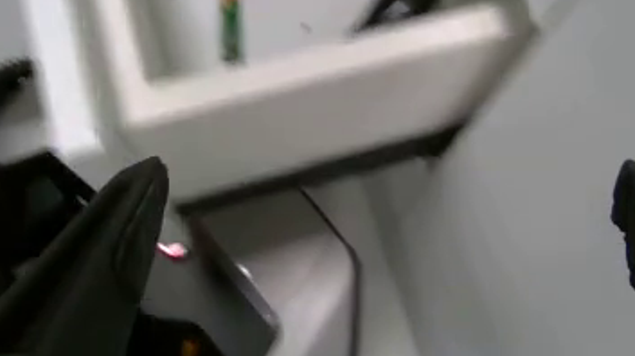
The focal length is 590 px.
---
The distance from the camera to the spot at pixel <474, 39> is 292 mm.
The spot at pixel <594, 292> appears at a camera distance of 257 mm.
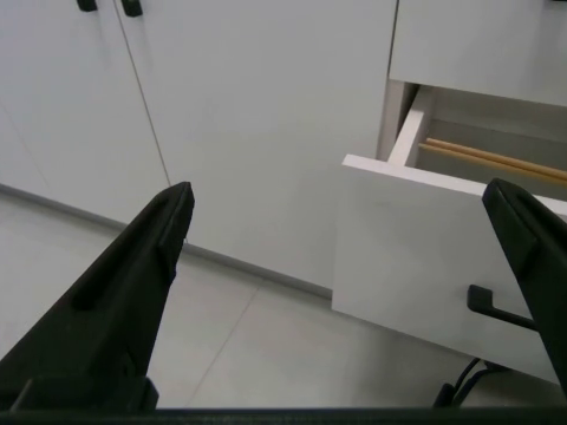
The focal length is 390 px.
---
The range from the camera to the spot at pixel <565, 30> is 355 mm.
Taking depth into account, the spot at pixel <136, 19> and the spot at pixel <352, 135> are 343 mm apart.
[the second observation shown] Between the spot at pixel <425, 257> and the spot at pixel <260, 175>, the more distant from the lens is the spot at pixel <260, 175>.
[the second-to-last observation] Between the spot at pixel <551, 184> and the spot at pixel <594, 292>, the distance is 53 mm.
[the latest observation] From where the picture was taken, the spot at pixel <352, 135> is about 520 mm away.
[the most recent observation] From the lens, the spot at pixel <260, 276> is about 876 mm away.
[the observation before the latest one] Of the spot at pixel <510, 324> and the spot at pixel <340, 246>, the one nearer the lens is the spot at pixel <510, 324>.
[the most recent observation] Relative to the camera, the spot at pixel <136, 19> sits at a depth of 558 mm.
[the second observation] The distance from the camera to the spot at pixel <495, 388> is 689 mm.
